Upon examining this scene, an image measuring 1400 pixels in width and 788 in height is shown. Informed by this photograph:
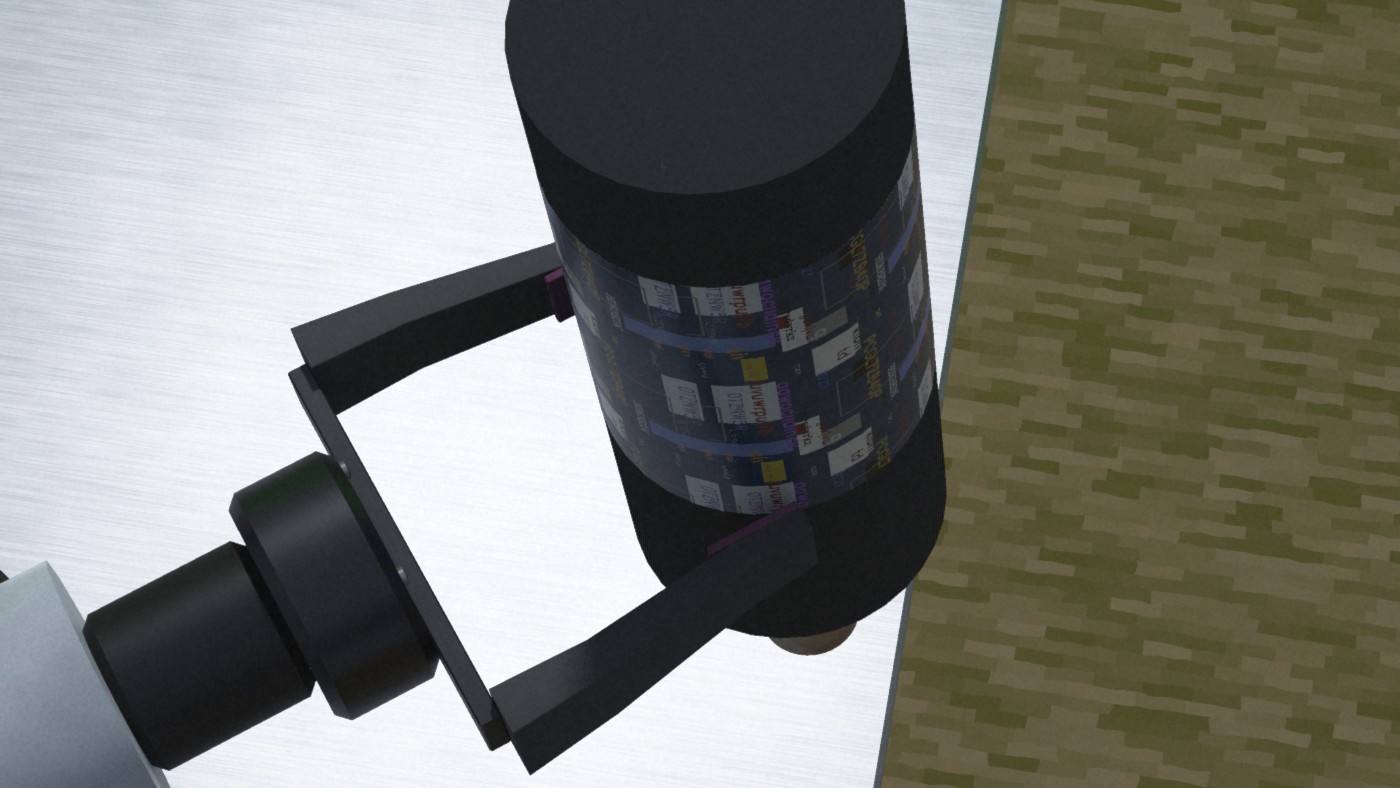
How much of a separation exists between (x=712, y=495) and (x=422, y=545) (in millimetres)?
365

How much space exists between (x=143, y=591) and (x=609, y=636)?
0.118 meters

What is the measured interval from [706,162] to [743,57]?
0.027 m

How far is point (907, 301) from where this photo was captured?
2.642ft

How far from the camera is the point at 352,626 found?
825 millimetres

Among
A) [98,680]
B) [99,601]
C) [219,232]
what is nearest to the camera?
[98,680]

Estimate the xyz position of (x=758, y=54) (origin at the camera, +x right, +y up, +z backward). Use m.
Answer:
(0.013, 0.073, -0.731)

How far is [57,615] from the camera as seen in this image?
81.7 cm

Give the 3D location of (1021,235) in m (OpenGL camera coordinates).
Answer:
(0.218, 0.108, -2.292)

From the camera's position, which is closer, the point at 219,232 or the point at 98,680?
the point at 98,680

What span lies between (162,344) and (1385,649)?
110.3cm

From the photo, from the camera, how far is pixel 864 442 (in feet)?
2.742

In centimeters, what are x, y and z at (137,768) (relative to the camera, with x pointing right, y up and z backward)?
(-13.5, -9.0, -81.3)

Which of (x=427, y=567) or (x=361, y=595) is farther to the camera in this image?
(x=427, y=567)

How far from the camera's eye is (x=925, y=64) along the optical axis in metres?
1.306

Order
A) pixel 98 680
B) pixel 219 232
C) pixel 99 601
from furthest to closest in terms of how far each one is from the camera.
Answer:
pixel 219 232, pixel 99 601, pixel 98 680

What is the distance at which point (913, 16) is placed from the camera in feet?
4.325

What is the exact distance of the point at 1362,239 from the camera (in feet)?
7.512

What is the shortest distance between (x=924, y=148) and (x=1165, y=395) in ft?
3.184

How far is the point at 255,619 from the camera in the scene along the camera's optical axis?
83.0cm

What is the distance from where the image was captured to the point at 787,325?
2.526ft

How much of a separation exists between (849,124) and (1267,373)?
5.096 ft

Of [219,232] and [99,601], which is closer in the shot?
[99,601]
